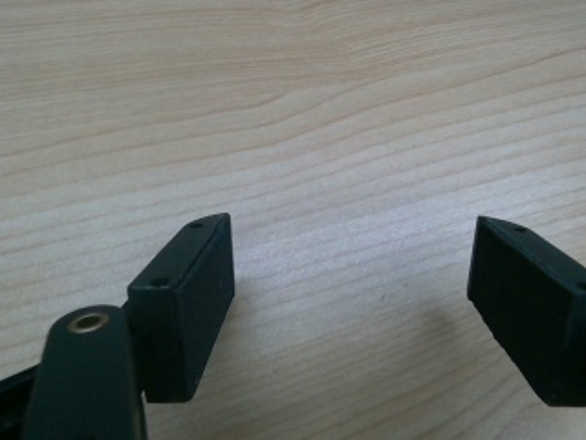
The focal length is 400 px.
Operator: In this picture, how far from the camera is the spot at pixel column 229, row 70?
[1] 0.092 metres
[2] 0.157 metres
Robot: [2]
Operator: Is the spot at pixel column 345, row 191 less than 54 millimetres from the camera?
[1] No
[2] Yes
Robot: [1]
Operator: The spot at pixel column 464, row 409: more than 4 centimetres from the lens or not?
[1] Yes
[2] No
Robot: [1]
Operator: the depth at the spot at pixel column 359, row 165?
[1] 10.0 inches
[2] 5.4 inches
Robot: [2]
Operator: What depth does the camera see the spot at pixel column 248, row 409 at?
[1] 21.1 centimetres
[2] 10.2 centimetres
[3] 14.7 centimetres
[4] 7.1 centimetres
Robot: [2]
